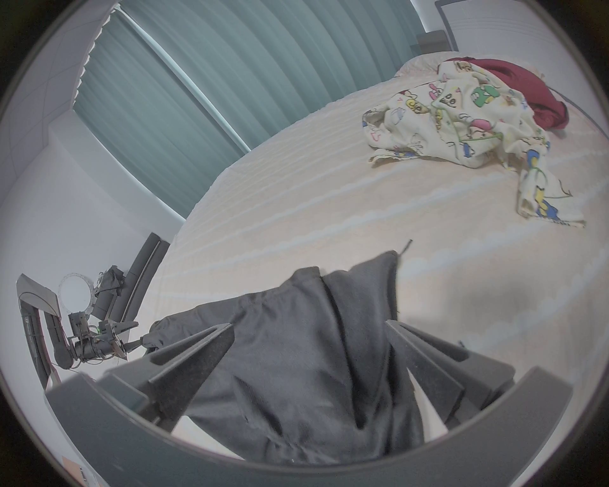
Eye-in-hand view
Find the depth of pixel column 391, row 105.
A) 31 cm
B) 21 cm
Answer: B
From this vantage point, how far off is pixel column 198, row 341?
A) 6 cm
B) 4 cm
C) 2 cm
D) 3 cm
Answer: A
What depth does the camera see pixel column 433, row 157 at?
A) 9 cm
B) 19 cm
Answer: B
